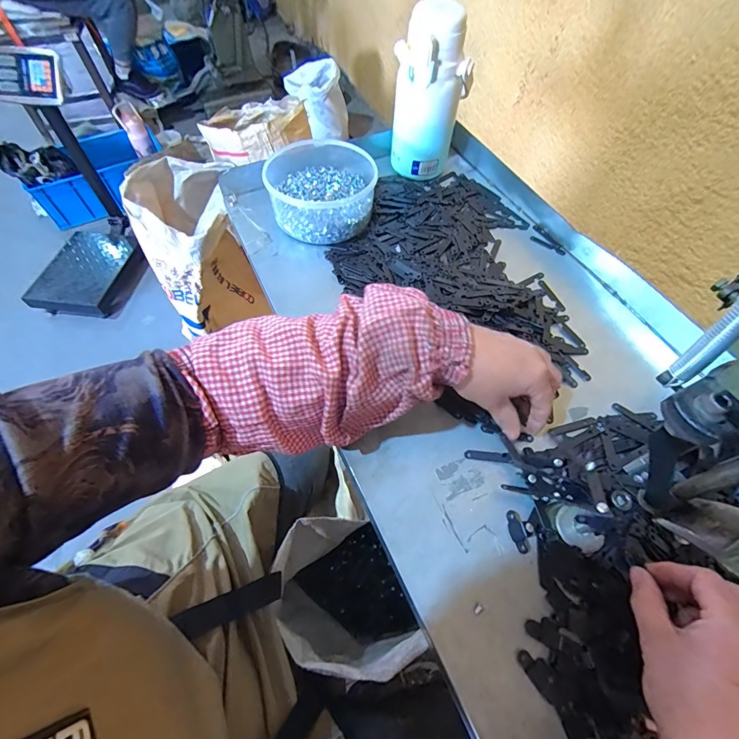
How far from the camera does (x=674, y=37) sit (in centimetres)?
89.8

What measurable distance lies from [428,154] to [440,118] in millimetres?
51

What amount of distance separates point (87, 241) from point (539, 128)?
1854 millimetres

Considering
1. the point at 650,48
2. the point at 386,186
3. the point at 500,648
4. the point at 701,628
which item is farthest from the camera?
the point at 650,48

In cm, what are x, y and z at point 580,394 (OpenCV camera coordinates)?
(22.8, 2.7, 40.5)

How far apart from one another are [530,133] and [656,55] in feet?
1.445

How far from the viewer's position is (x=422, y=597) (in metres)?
0.299

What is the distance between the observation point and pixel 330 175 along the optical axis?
556mm

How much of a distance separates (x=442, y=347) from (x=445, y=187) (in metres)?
0.415

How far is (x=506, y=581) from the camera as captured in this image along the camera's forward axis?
12.07 inches

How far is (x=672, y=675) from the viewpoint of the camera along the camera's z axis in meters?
0.219

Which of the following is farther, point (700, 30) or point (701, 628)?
point (700, 30)

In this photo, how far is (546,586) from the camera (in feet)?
1.006

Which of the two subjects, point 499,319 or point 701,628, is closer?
point 701,628

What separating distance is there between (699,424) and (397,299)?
198 mm

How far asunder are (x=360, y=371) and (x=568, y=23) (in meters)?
1.462

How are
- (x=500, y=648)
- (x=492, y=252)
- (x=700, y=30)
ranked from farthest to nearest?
(x=700, y=30) > (x=492, y=252) > (x=500, y=648)

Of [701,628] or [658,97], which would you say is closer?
[701,628]

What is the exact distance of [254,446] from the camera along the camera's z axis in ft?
1.027

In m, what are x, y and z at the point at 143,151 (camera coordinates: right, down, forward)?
(-1.116, -1.077, 1.849)

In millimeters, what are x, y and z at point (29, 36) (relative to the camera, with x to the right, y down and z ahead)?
(-1607, -1574, 1770)

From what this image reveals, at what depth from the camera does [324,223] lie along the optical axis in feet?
1.636

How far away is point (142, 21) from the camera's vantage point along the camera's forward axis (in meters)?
1.923
